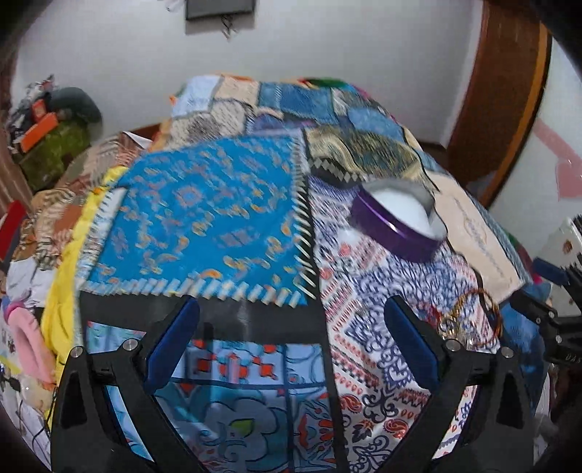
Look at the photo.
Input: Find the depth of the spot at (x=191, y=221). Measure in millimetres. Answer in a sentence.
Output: In this image, the depth of the spot at (x=191, y=221) is roughly 183 millimetres.
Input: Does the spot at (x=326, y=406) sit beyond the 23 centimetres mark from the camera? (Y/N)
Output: N
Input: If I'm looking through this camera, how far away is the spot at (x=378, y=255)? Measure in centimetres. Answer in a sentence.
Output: The depth of the spot at (x=378, y=255) is 19.2 centimetres.
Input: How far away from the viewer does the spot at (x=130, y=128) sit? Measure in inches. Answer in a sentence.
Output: The spot at (x=130, y=128) sits 43.5 inches from the camera.
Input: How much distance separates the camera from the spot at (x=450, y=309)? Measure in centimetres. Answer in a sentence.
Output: Measured from the camera, the spot at (x=450, y=309) is 15.2 centimetres away.
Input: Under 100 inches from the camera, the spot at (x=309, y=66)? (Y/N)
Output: Y
